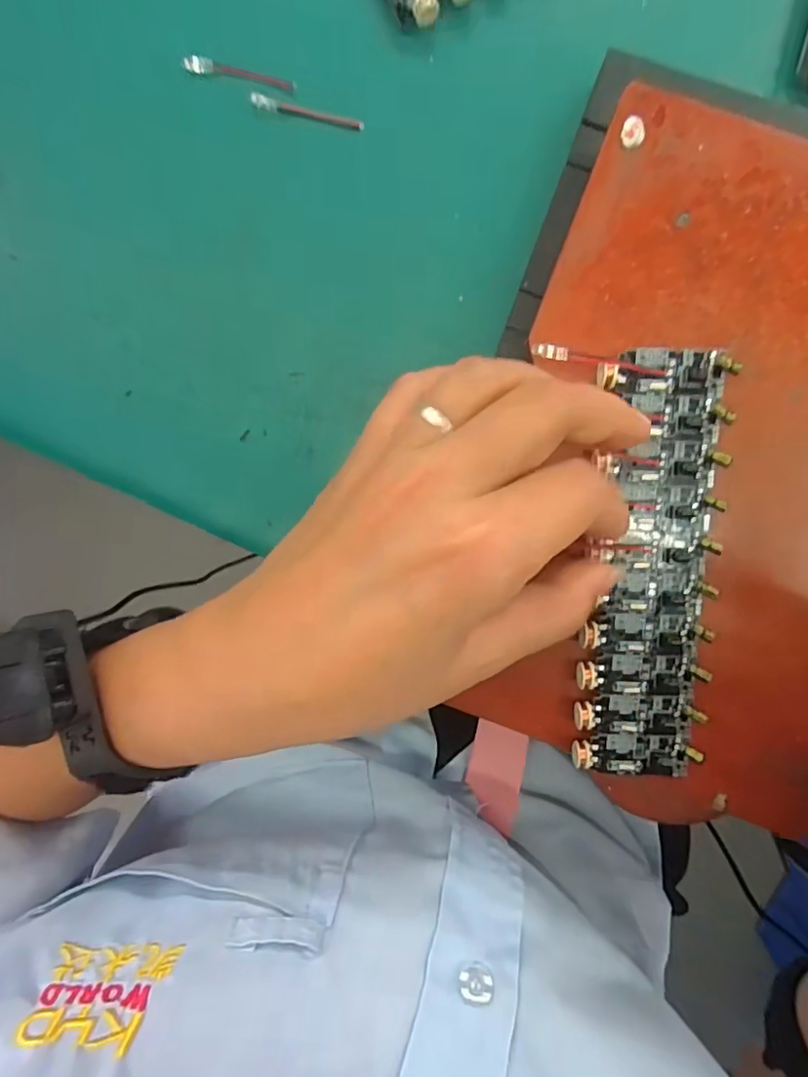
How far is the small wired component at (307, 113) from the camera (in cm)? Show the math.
Edge pixels: (250, 99), (362, 130)
Real size ~ 4.9 cm
Size in the image = sqrt((362 - 250)**2 + (130 - 99)**2) = 116 px
Focal length ~ 560 px
Depth = focal length * real size / size in the image = 560 * 4.9 / 116 = 23.7 cm
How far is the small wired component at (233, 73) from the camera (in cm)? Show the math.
Edge pixels: (182, 62), (293, 93)
Real size ~ 4.8 cm
Size in the image = sqrt((293 - 182)**2 + (93 - 62)**2) = 115 px
Depth = focal length * real size / size in the image = 560 * 4.8 / 115 = 23.4 cm
